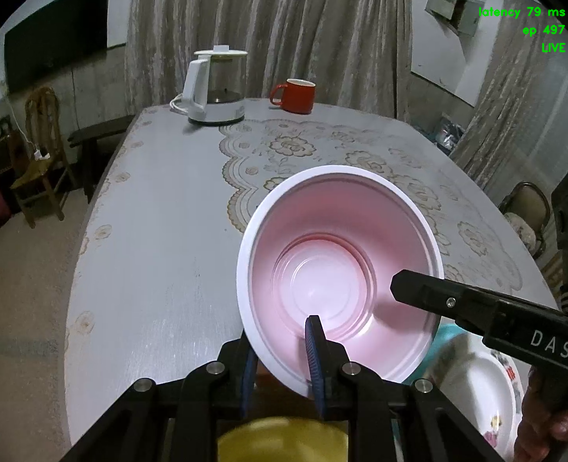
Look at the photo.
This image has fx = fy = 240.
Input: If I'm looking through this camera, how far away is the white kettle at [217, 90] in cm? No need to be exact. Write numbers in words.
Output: Forty-four centimetres
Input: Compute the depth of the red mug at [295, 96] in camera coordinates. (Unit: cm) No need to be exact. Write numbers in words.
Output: Fifty-seven centimetres
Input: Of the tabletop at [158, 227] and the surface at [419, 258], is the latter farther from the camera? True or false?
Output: False
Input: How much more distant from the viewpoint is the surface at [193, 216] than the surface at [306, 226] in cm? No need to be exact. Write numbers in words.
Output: Fourteen centimetres
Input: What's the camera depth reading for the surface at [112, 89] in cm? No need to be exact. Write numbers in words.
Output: One hundred nineteen centimetres
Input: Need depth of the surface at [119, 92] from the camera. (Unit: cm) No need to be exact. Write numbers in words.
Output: One hundred twenty-four centimetres
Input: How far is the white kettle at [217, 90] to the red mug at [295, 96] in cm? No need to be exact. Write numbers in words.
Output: Twenty-two centimetres
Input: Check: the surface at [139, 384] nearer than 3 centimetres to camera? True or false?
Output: False
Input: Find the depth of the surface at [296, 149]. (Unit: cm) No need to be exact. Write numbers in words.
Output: Forty-four centimetres
